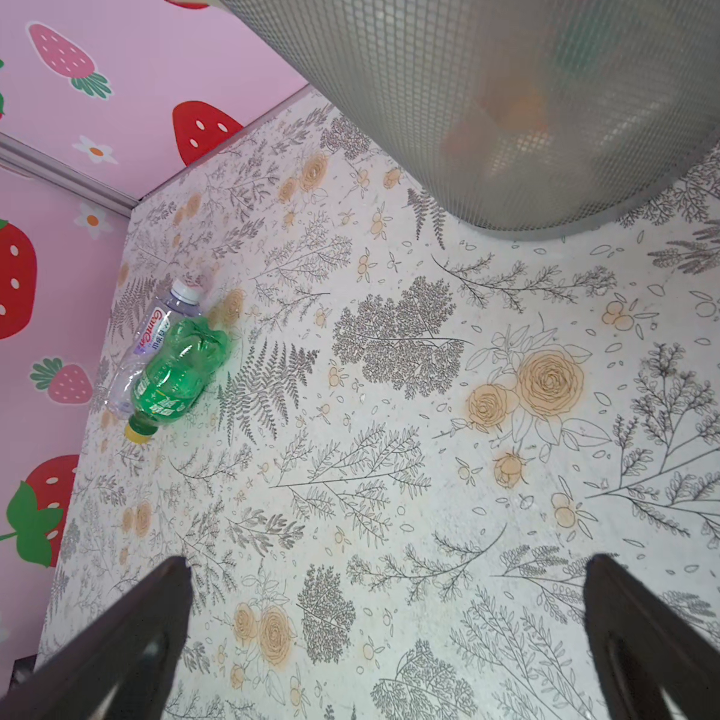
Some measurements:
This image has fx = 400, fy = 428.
Relative to the jaws, the side-to-side position of the green bottle at (172, 383) is 22.4 centimetres to the left.
Depth-wise, along the approach, the green bottle at (172, 383) lies in front of the fingers by 30.9 centimetres.
